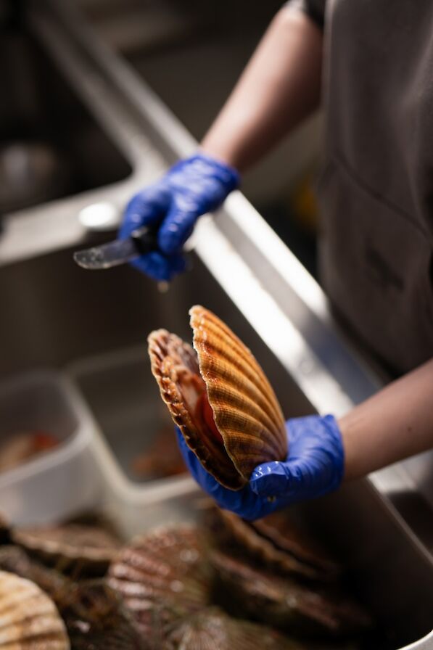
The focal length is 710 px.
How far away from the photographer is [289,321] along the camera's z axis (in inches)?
36.4

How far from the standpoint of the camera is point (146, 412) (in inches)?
49.0

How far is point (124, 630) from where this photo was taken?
696 mm

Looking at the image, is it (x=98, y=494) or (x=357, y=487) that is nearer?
(x=357, y=487)

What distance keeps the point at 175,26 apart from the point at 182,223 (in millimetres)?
1172

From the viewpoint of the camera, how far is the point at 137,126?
1.36m

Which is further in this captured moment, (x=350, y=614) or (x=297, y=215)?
(x=297, y=215)

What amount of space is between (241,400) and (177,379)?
0.07 meters

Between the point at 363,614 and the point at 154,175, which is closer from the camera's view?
the point at 363,614

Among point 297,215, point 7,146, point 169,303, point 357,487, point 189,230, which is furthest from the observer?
point 297,215

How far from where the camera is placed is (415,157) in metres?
0.70

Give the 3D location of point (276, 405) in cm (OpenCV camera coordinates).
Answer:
(6, 7, 65)

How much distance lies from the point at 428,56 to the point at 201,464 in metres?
0.44

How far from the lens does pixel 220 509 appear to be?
0.85 m

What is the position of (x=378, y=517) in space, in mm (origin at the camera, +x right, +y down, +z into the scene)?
(171, 202, 742)

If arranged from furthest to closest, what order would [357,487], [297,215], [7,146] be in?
[297,215], [7,146], [357,487]

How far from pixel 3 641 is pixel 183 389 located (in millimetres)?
265

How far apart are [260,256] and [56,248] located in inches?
12.7

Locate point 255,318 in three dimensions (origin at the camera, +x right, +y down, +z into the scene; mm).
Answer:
(51, -8, 927)

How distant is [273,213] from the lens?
6.86ft

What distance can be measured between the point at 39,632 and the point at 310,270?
146 cm

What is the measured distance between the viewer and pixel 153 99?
1387mm

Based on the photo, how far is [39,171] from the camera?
61.8 inches
